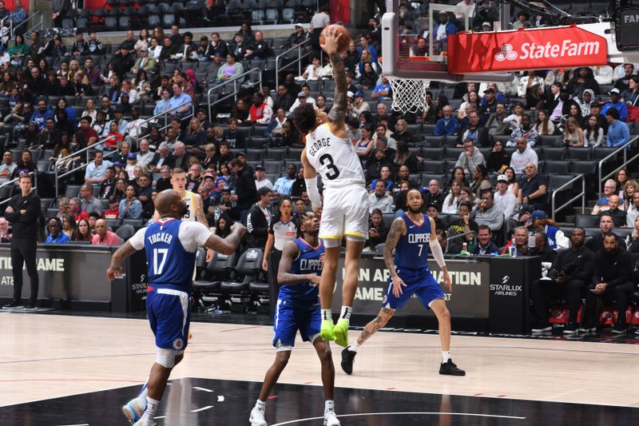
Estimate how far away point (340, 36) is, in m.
8.195
